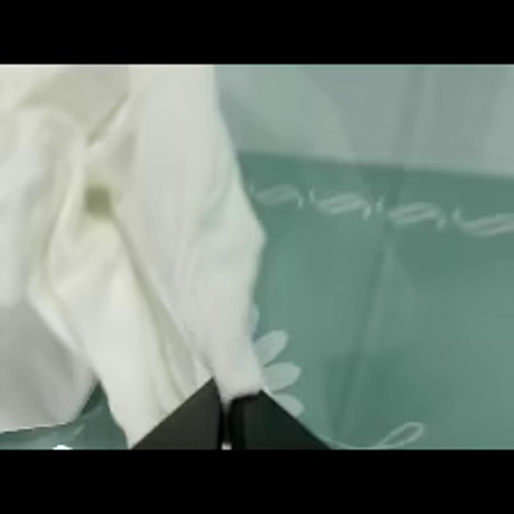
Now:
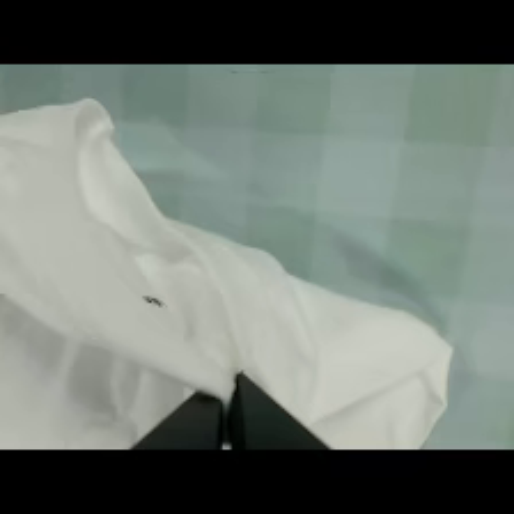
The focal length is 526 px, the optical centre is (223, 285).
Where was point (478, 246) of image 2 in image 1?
out of view
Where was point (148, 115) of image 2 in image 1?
out of view
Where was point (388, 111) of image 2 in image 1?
out of view
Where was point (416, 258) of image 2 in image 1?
out of view
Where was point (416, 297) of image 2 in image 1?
out of view
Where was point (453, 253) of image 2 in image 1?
out of view
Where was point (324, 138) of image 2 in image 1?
out of view
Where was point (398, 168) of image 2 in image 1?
out of view
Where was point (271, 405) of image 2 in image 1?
on the gripper
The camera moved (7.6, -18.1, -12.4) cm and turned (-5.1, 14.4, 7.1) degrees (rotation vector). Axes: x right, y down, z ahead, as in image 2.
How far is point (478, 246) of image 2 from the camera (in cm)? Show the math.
Match in image 1: out of view, so can't triangulate
Estimated depth: about 28.4 cm
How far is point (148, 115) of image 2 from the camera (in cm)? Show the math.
Match in image 1: out of view, so can't triangulate
Estimated depth: about 31.3 cm
